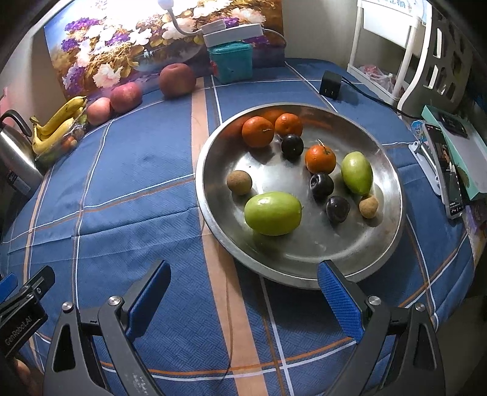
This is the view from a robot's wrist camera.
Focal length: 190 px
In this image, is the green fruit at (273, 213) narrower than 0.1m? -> yes
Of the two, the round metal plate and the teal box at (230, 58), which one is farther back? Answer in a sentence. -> Of the round metal plate and the teal box at (230, 58), the camera is farther from the teal box.
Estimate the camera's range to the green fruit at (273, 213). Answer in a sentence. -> The depth of the green fruit at (273, 213) is 0.151m.
